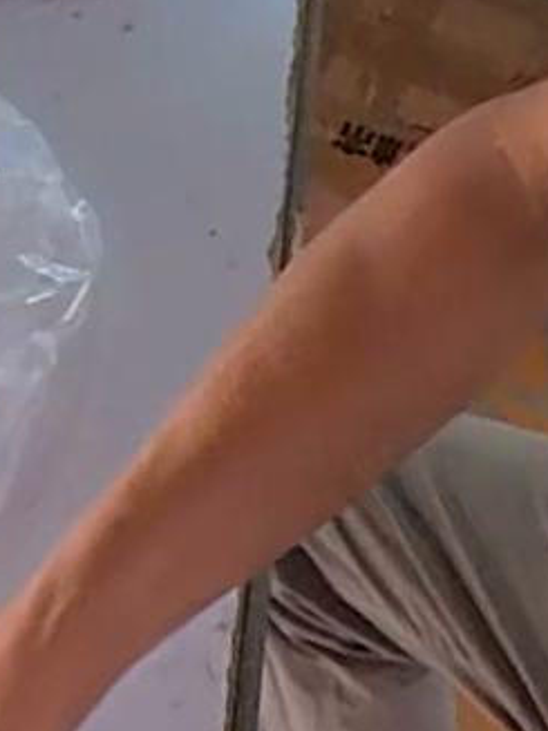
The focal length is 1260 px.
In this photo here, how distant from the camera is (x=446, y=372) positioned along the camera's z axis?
15.29 inches

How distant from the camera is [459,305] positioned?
38.0 centimetres

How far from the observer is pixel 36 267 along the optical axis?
52.2 cm

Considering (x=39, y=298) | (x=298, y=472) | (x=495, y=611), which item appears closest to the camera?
(x=298, y=472)

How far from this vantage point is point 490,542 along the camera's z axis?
1.952ft

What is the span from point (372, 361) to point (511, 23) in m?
0.811

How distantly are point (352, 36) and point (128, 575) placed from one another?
2.819ft

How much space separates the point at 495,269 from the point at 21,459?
21.3cm

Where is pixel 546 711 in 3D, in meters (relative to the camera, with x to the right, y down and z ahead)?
(0.128, 0.162, 0.587)

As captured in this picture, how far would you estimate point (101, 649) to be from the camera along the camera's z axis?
35.9cm

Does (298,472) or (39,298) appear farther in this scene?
(39,298)

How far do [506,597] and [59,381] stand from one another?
23.5 centimetres

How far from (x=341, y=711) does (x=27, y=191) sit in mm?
382

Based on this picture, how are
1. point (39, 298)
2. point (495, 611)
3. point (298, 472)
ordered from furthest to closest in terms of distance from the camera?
point (495, 611)
point (39, 298)
point (298, 472)

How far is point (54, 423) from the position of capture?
19.90 inches

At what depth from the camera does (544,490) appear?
2.057 ft

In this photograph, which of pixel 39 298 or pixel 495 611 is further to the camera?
pixel 495 611

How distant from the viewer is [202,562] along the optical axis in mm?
372

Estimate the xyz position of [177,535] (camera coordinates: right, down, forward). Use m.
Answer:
(-0.027, 0.048, 0.362)

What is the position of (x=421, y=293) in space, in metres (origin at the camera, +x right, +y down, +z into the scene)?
(0.044, -0.022, 0.376)

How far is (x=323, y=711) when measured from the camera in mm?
756
